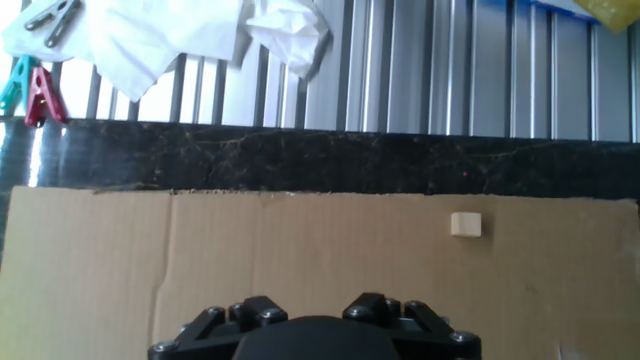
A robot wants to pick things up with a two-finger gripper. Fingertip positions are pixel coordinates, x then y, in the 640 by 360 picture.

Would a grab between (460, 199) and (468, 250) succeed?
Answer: Yes

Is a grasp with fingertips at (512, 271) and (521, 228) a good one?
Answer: No

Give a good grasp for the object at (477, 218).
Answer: [[439, 224], [485, 225]]

